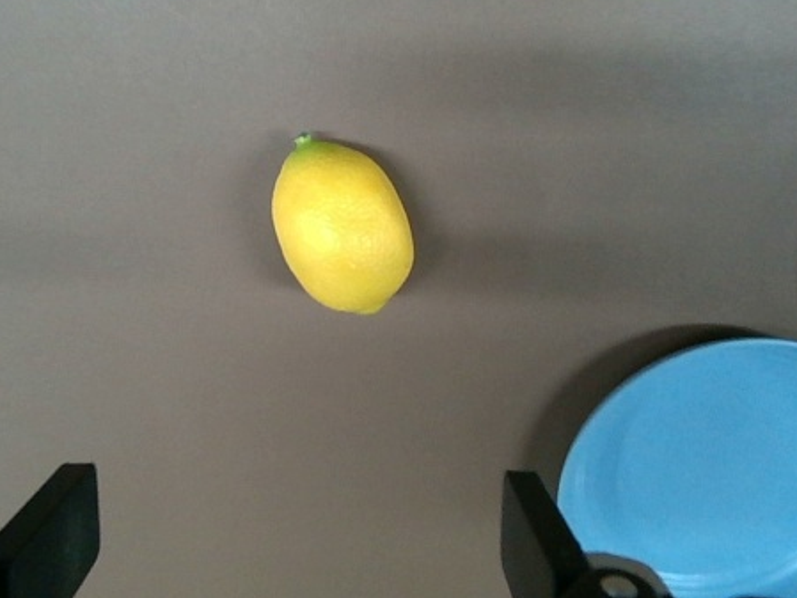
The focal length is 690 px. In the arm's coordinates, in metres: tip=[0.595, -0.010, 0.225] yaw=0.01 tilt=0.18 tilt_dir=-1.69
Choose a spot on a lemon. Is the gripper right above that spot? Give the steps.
Lemon: pixel (341, 222)
Spot straight below the gripper: (330, 283)
Offset right in the picture ≈ 0.005 m
Offset up in the picture ≈ 0.029 m
Picture right, in the arm's axes = (cos(yaw), sin(yaw)) = (cos(0.01), sin(0.01)) = (1.000, 0.010)
Picture up, in the arm's axes = (-sin(yaw), cos(yaw)) = (-0.010, 1.000)
Move = offset right × picture right + offset up × picture up = 0.005 × (1.000, 0.010) + 0.029 × (-0.010, 1.000) = (0.005, 0.029) m
Goal = tip + move = (0.595, -0.010) + (0.005, 0.029) = (0.600, 0.019) m
Length of the move = √(0.005² + 0.029²) = 0.029 m
Lined up (within 0.02 m)? 0.029 ≥ 0.02, so no
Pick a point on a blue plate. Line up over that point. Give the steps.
Blue plate: pixel (742, 467)
Spot straight below the gripper: (330, 283)
Offset right in the picture ≈ 0.240 m
Offset up in the picture ≈ -0.136 m
Picture right, in the arm's axes = (cos(yaw), sin(yaw)) = (cos(0.01), sin(0.01)) = (1.000, 0.010)
Picture up, in the arm's axes = (-sin(yaw), cos(yaw)) = (-0.010, 1.000)
Move = offset right × picture right + offset up × picture up = 0.240 × (1.000, 0.010) + (-0.136) × (-0.010, 1.000) = (0.241, -0.134) m
Goal = tip + move = (0.595, -0.010) + (0.241, -0.134) = (0.836, -0.144) m
Length of the move = √(0.241² + (-0.134)²) = 0.276 m
Lined up already (within 0.02 m)? 0.276 ≥ 0.02, so no
